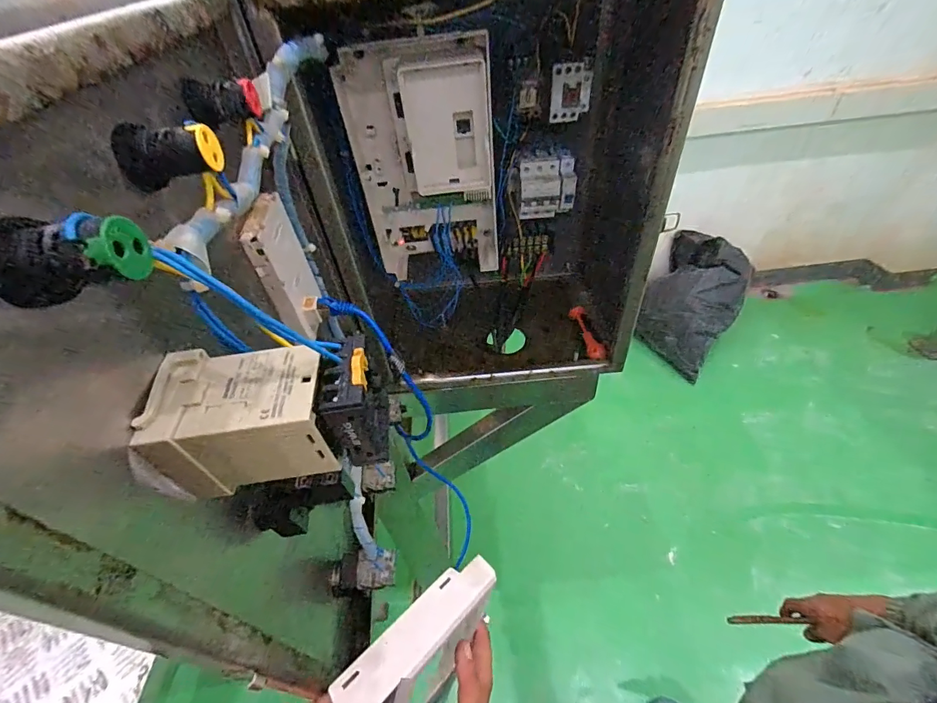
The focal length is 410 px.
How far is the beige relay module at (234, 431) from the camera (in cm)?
19.4
